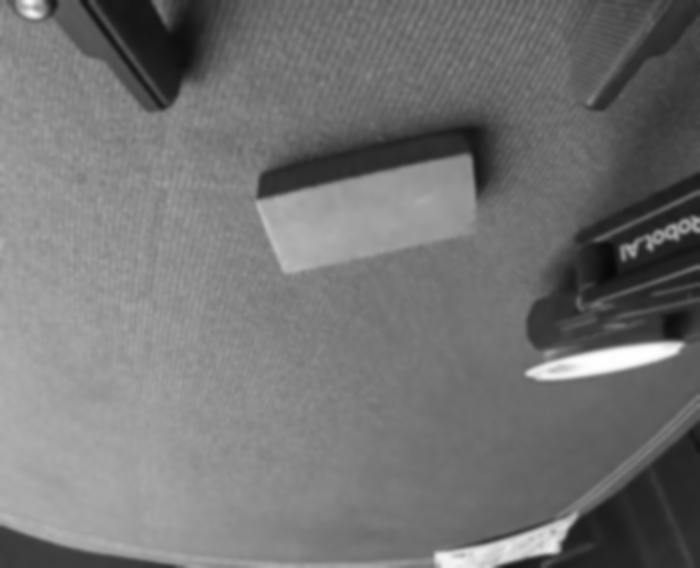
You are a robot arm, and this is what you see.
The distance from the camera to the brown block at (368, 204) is 0.126 m.
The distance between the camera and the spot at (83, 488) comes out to 0.253 m.
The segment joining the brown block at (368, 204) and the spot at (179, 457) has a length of 0.180 m.
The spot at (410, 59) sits 0.114 m from the camera.
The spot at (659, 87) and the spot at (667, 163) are 0.032 m apart.
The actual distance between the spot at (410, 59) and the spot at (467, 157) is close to 0.030 m.
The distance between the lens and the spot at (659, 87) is 0.123 m.
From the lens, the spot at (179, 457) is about 0.229 m away.
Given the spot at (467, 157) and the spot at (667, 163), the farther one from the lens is the spot at (667, 163).
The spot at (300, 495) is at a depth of 0.270 m.
